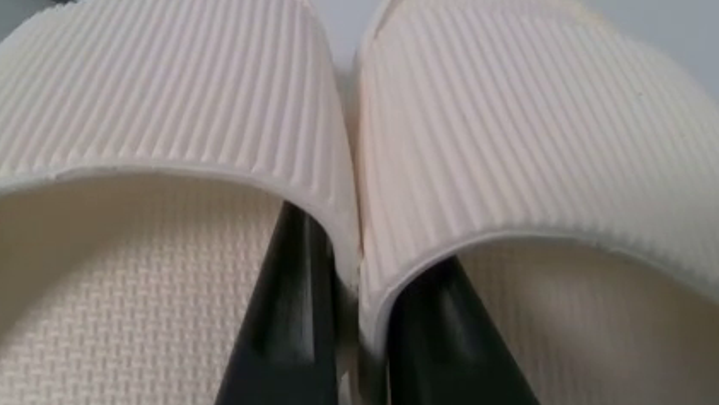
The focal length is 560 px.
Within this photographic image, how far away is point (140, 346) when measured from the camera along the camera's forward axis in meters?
0.13

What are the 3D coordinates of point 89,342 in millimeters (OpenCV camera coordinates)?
(-64, 33, 126)

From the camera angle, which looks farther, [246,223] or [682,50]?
[682,50]

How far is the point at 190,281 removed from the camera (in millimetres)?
134

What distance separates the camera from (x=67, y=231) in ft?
0.45

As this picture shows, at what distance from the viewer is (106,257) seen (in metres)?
0.14

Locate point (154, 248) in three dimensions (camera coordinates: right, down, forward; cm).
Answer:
(-5.3, 1.2, 13.8)

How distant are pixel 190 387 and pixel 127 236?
44mm

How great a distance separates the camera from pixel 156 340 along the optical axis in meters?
0.13

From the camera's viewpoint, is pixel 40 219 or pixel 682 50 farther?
pixel 682 50

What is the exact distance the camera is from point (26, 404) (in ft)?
0.38

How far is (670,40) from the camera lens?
312 millimetres

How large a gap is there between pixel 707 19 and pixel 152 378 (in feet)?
1.10

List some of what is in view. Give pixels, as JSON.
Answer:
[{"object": "slippers", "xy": [280, 118]}]

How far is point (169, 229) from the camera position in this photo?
0.461ft

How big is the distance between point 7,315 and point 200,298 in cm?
4.7

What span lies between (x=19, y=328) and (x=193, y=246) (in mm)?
45
